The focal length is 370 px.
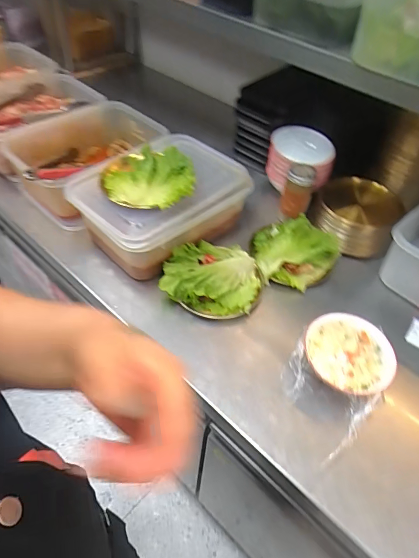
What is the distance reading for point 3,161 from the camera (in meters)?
0.807

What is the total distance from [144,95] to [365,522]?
1.287 m

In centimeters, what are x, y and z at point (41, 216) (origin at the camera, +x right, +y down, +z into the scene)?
(-36.0, -13.4, 79.5)

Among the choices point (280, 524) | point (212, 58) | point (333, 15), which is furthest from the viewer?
point (280, 524)

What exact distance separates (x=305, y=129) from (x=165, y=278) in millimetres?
451

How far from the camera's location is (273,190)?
865 millimetres

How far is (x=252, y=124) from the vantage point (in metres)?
0.863

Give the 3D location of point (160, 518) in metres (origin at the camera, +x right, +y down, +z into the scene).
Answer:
(-0.150, 0.734, 1.135)

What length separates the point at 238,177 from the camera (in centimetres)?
73.9

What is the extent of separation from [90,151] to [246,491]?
3.478 feet

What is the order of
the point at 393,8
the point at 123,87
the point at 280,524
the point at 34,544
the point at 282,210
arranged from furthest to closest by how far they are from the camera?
1. the point at 123,87
2. the point at 280,524
3. the point at 282,210
4. the point at 393,8
5. the point at 34,544

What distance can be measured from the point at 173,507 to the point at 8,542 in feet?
3.749

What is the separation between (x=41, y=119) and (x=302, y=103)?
567 mm

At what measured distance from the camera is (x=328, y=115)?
0.750m

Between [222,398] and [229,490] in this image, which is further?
[229,490]

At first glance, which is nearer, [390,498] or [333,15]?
[390,498]

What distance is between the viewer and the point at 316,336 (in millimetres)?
577

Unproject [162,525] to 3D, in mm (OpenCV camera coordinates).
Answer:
(-144, 748, 1125)

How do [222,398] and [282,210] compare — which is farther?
[282,210]

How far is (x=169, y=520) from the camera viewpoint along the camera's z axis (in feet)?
3.721

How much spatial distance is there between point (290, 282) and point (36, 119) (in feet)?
2.199

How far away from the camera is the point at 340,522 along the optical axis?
1.515ft

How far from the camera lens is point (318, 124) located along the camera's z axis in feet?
2.555
